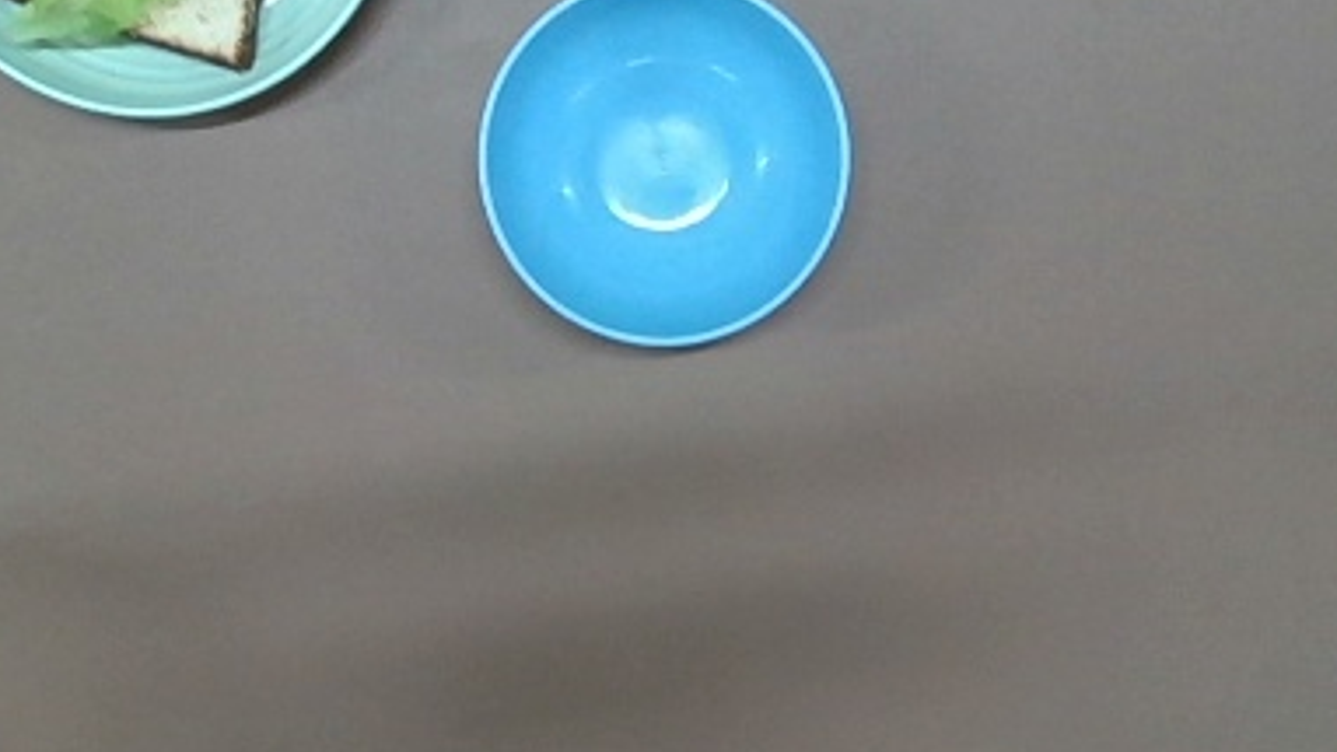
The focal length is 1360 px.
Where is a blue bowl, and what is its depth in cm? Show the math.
Pixel: (663, 124)
Edge pixels: (481, 159), (848, 159)
Span in the image = 848 - 481 = 367 px
Real span: about 13.5 cm
Depth = focal length * real span / span in the image = 1360 * 13.5 / 367 = 50.0 cm
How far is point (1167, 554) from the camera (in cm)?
56.9
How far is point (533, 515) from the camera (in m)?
0.569
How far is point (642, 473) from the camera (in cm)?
56.6
